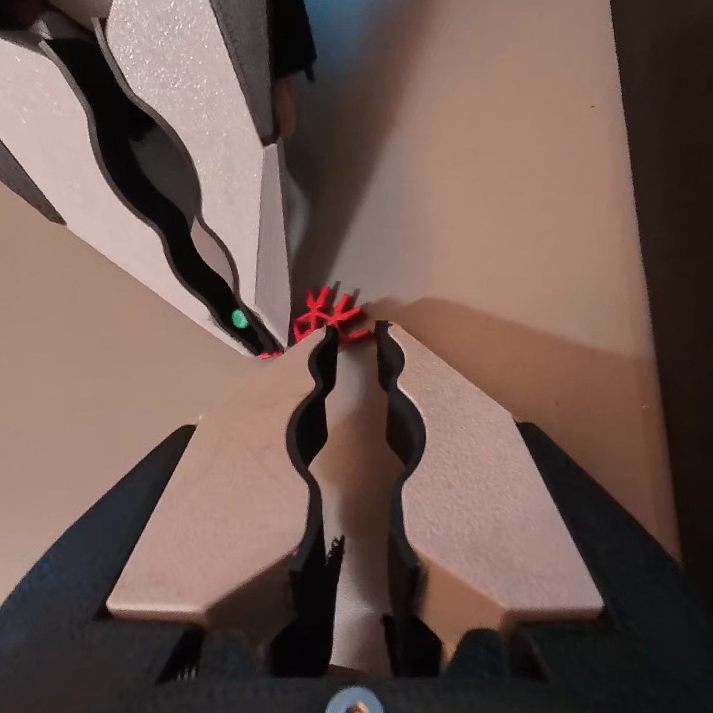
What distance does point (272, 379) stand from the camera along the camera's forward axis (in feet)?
0.354

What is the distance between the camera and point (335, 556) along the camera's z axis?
14.5cm

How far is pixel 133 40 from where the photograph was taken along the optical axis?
0.360ft

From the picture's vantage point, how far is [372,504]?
0.145 meters

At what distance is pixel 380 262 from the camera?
160mm

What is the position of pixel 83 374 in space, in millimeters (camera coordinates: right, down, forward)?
(-110, 8, 197)

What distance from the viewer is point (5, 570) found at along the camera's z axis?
191 millimetres

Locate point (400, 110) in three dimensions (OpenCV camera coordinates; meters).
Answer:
(0.015, -0.082, 0.169)

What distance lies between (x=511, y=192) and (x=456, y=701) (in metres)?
0.136

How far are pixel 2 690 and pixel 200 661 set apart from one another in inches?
0.86

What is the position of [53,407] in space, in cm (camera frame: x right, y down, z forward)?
(-12.4, 2.2, 20.0)

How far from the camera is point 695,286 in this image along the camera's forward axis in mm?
115

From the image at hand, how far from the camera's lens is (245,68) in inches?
4.40

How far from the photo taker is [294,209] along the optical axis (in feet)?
0.578
